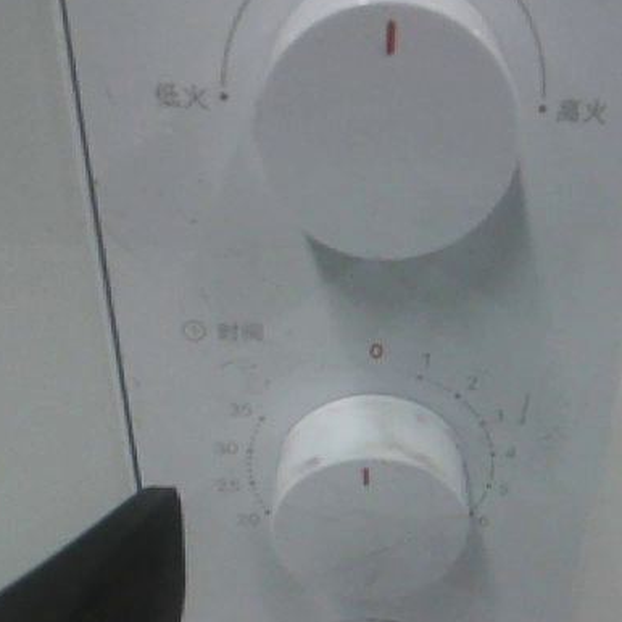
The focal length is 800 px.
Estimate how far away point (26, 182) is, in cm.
13.1
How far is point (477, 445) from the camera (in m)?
0.161
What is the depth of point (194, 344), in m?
0.147
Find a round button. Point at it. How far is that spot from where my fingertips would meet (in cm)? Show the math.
Where the fingertips would meet: pixel (419, 541), depth ~ 12.0 cm
Round button: pixel (387, 110), depth ~ 10.9 cm
Ahead = object depth - fingertip depth = 10.9 - 12.0 = -1.1 cm
Right of the fingertips ~ -0.4 cm
Down from the fingertips ~ -6.1 cm
Distance = sqrt(ahead**2 + right**2 + down**2) = sqrt((-1.1)**2 + (-0.4)**2 + (-6.1)**2) = 6.2 cm
